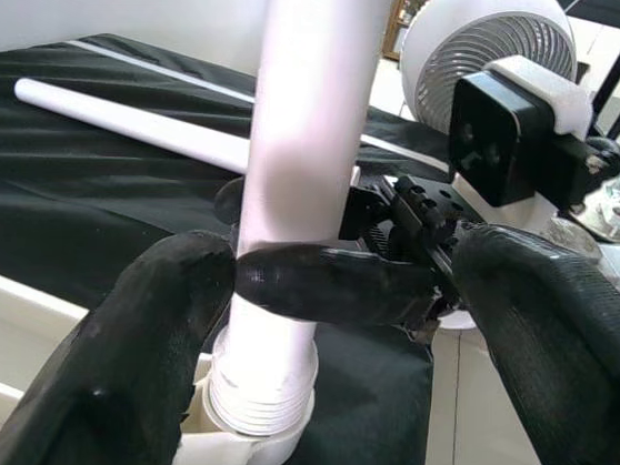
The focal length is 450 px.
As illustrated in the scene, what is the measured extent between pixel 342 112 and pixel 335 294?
5.6 centimetres

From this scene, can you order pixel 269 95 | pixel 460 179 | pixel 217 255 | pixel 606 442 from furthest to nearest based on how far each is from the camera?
1. pixel 460 179
2. pixel 269 95
3. pixel 217 255
4. pixel 606 442

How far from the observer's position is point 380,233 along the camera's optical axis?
8.11 inches

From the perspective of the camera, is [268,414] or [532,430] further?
[268,414]

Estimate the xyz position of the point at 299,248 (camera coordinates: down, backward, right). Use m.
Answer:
(0.005, -0.145, -0.003)

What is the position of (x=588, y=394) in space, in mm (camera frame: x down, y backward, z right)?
(22, -61, 37)

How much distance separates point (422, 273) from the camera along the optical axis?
6.55 inches

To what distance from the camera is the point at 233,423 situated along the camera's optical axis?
0.732ft

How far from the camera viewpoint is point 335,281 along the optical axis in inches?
5.64

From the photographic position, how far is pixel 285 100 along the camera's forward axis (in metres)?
0.14

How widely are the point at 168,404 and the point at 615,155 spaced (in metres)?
0.16

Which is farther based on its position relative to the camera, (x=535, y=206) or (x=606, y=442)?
(x=535, y=206)

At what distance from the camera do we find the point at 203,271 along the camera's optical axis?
8.4 cm

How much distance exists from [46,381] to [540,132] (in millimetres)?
167

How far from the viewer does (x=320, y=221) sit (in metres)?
0.15

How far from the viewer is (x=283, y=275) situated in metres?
0.14
